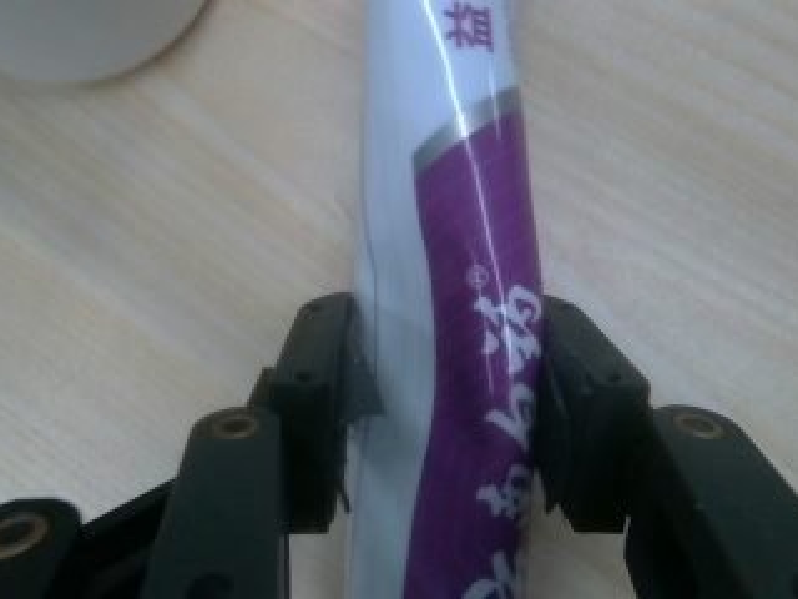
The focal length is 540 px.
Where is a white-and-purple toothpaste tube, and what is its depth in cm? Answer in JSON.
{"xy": [447, 283], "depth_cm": 8.0}
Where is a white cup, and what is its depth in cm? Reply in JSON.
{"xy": [43, 41], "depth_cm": 10.8}
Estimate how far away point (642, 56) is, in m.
0.117
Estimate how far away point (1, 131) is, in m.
0.127
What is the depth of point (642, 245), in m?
0.114
